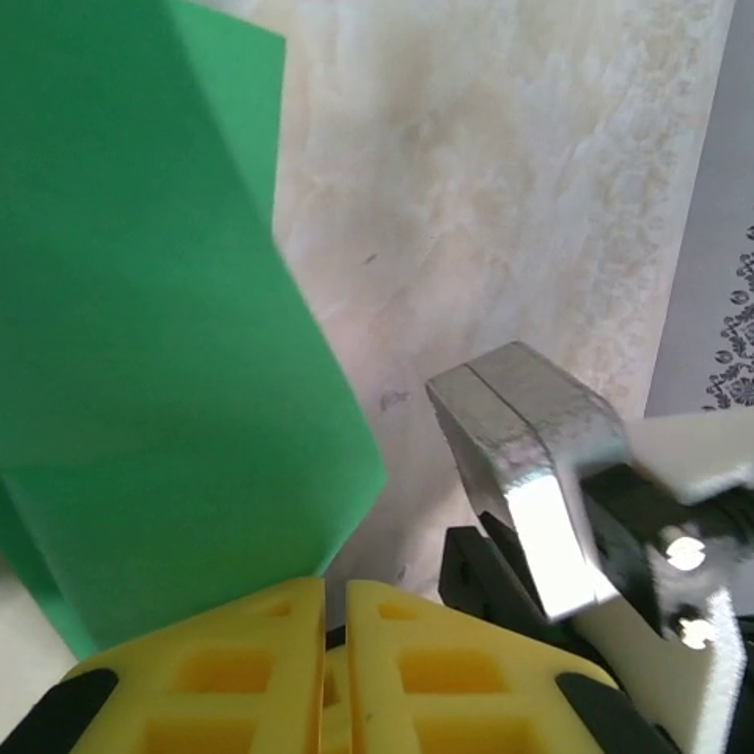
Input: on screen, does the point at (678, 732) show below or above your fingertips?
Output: below
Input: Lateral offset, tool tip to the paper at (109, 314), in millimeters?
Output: left by 33 millimeters
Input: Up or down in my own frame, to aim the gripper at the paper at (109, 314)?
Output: up
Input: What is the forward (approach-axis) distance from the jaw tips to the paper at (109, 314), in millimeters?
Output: 15 millimeters
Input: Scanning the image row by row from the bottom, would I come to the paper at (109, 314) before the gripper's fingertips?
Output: no
